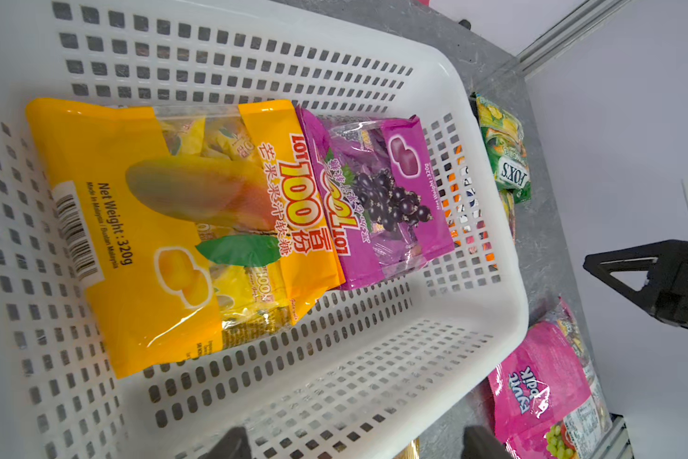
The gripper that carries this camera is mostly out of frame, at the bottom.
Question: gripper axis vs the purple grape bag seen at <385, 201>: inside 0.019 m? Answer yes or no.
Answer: no

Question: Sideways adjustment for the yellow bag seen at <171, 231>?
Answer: left: 0.098 m

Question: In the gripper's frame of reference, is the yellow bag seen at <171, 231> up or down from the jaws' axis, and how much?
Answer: up: 0.026 m

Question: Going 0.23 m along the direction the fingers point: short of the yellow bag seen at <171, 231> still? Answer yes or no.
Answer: no

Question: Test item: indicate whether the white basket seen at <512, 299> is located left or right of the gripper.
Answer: right

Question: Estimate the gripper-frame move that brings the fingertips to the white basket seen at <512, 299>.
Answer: right: 0.153 m, then down: 0.075 m, then forward: 0.191 m

